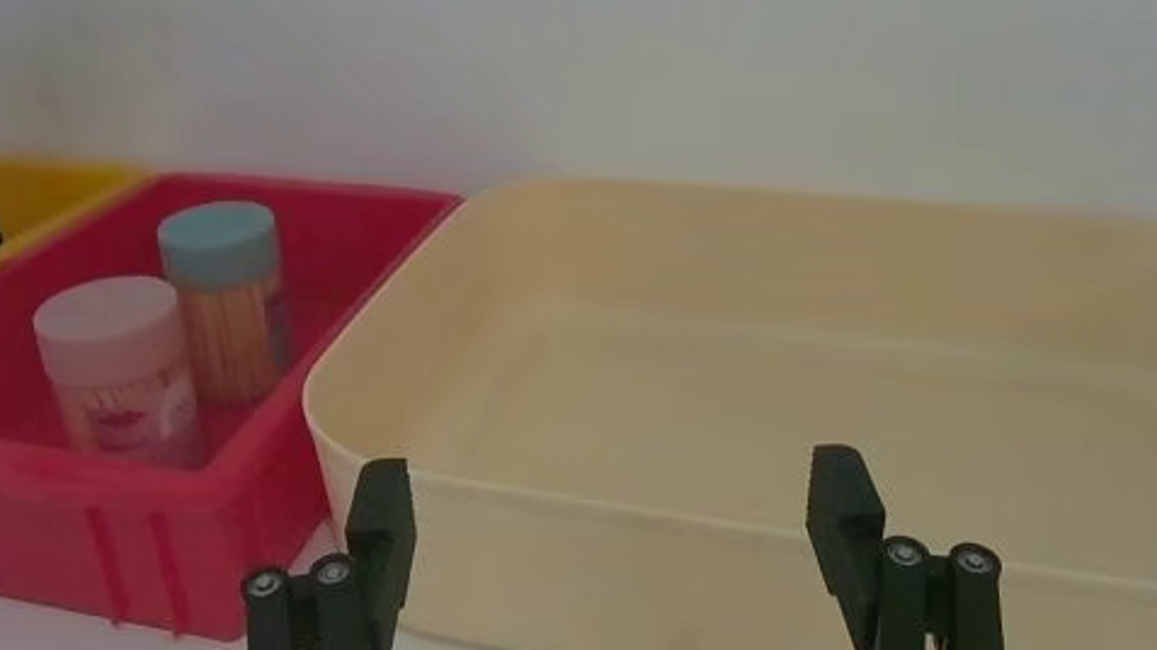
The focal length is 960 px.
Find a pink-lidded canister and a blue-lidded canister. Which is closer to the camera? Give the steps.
Pink-lidded canister: pixel (110, 333), depth ~ 33.5 cm
Blue-lidded canister: pixel (221, 243), depth ~ 40.2 cm
Comparison: 33.5 < 40.2
Answer: pink-lidded canister
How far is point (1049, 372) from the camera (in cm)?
45.7
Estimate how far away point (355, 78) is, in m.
0.498
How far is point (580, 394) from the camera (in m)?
0.450
